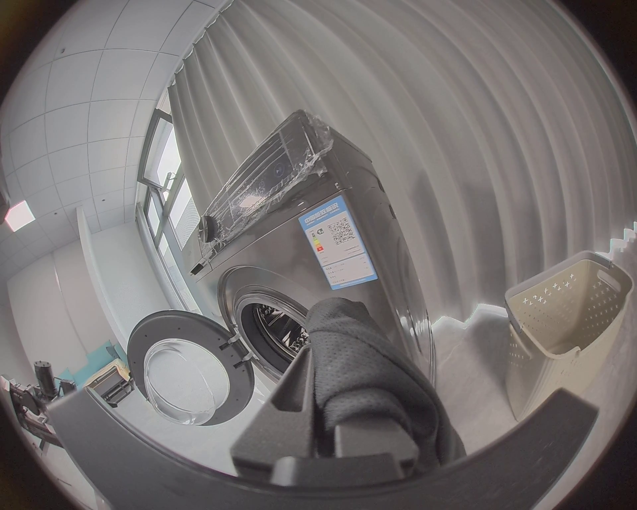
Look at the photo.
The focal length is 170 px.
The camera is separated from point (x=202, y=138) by 95.9 centimetres.
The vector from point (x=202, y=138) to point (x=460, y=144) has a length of 153.3 centimetres.
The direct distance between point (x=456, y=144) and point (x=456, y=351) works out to 84.0 centimetres.
